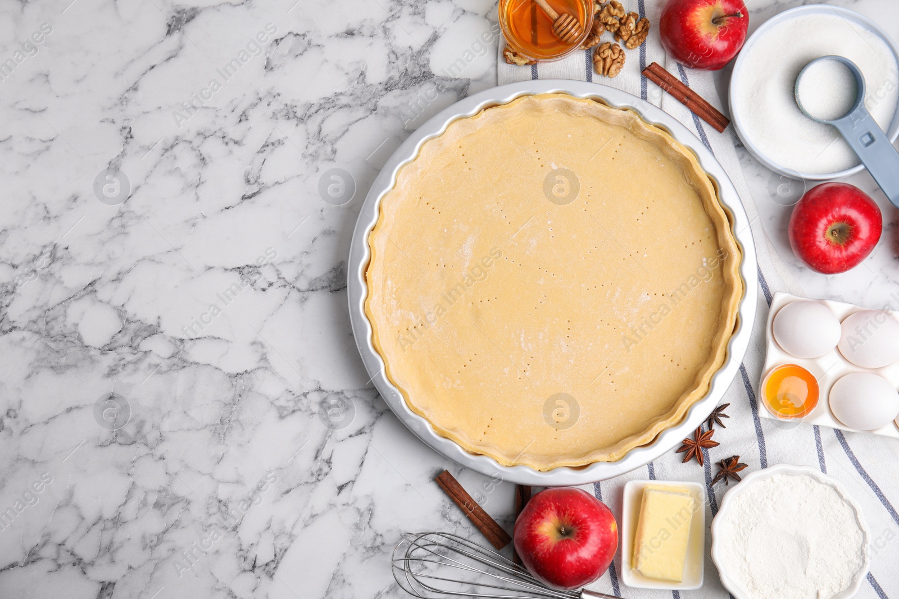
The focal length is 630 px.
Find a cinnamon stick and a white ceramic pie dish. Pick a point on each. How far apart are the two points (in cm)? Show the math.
Cinnamon stick: pixel (686, 96), depth ≈ 49.2 cm
White ceramic pie dish: pixel (484, 460), depth ≈ 44.0 cm
Gap in the image plane ≈ 31.6 cm
Depth gap = 49.2 − 44.0 = 5.2 cm
Straight-line distance = √(gap in the image plane² + depth gap²) = √(31.6² + 5.2²) = 32.0 cm
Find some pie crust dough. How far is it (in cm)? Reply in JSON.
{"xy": [551, 283], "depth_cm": 45.6}
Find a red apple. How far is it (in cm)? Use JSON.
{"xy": [566, 537], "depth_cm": 44.8}
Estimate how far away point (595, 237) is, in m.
0.455
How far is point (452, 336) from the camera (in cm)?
45.4
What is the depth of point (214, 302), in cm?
50.6
